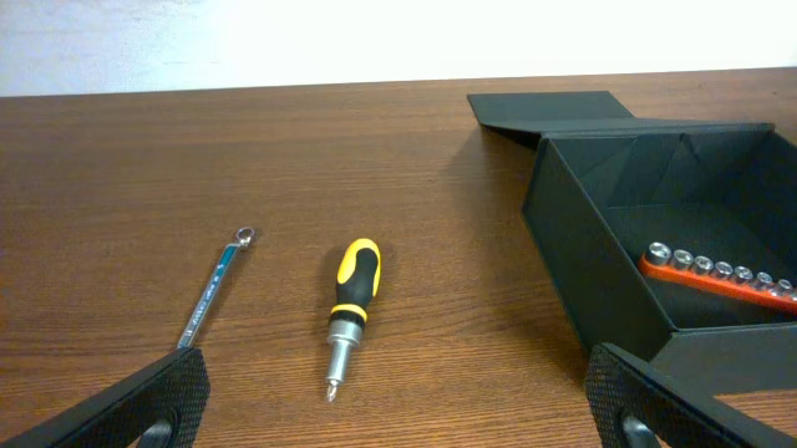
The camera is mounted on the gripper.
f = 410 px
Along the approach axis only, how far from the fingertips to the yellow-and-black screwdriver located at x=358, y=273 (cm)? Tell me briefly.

About 16.7 cm along the axis.

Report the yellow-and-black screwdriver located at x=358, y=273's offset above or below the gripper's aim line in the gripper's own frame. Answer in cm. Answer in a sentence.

It's 8.2 cm down.

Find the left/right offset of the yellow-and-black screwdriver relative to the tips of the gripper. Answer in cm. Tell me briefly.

Something like 2.8 cm left.

